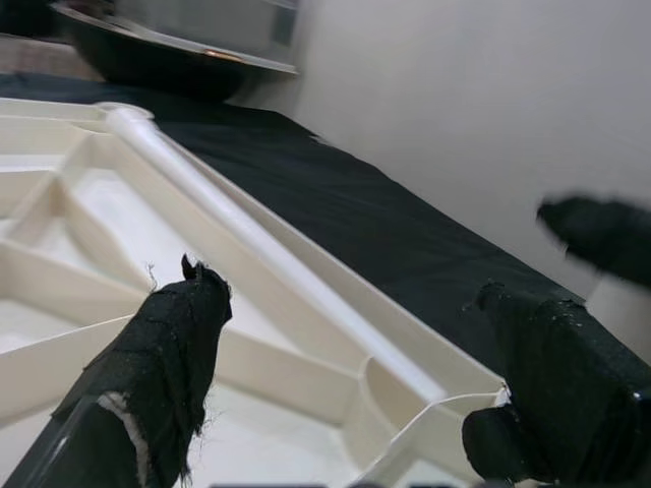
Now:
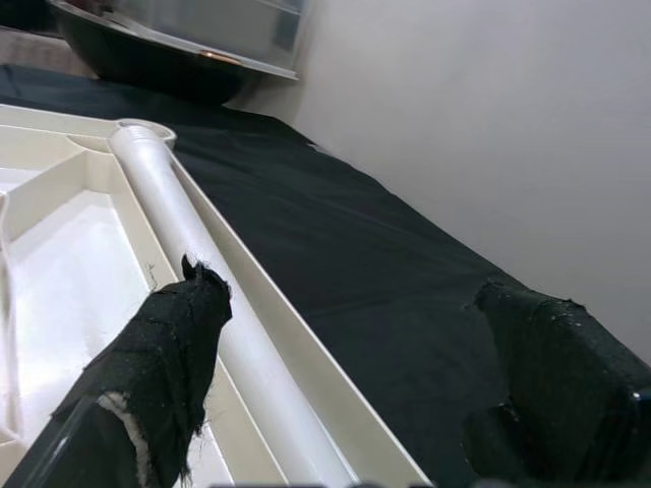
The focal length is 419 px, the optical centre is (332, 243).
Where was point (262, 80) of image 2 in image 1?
[263, 76]
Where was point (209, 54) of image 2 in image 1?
[210, 53]
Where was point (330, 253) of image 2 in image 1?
[334, 238]
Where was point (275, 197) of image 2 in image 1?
[280, 188]
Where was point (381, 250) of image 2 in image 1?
[384, 234]
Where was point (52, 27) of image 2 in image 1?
[57, 34]
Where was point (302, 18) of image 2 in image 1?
[299, 14]
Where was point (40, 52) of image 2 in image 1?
[46, 58]
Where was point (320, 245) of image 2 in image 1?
[325, 231]
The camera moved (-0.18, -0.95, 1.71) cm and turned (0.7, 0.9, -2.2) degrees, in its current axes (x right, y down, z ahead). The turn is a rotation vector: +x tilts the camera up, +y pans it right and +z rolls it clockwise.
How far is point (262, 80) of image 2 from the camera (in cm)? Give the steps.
Same point in image 1: (263, 76)
Lens distortion: small
Without the rotation = (263, 76) rotated by (-0.7, -0.9, 2.2) degrees = (263, 79)
Shift in x = 263 − 262 = 1 px, too small to triangulate
Estimated depth ≈ 81.0 cm
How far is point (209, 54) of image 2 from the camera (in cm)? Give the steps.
Same point in image 1: (210, 53)
Lens distortion: small
Without the rotation = (210, 53) rotated by (-0.7, -0.9, 2.2) degrees = (211, 54)
Shift in x = 211 − 209 = 2 px, too small to triangulate
Estimated depth ≈ 67.1 cm
